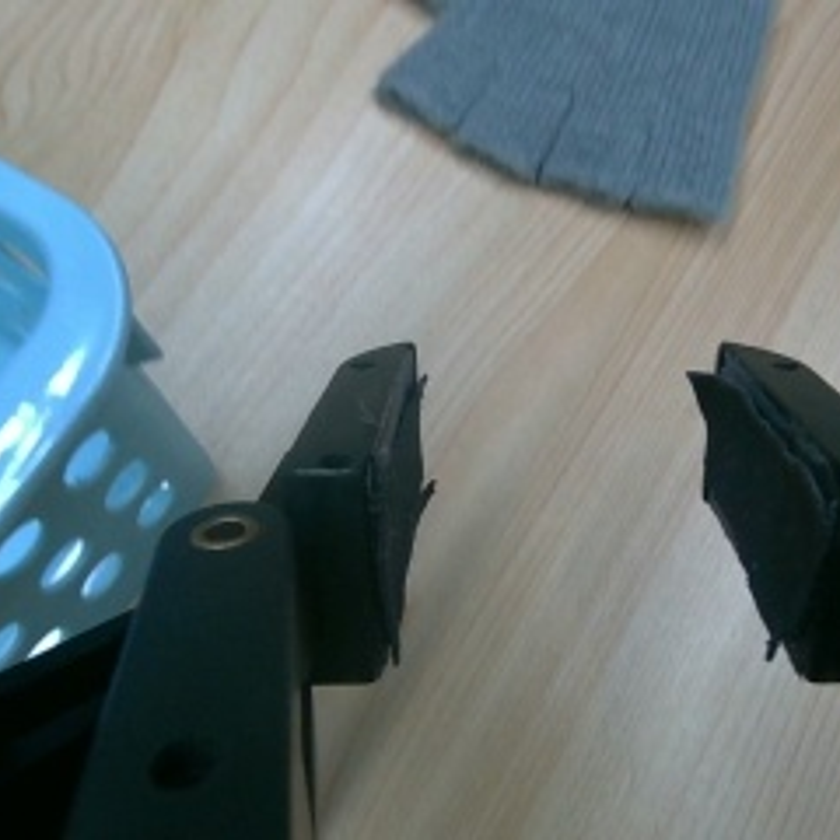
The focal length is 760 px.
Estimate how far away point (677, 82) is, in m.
0.202
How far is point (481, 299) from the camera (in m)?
0.184
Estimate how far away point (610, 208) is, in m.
0.195
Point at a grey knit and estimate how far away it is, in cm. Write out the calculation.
Position in the image: (589, 92)
Edges: (417, 45), (743, 113)
Size in the image = √((743 − 417)² + (113 − 45)²) = 333 px
Physical size ≈ 9.0 cm
Distance = focal length × physical size / size in the image = 760 × 9.0 / 333 = 20.5 cm
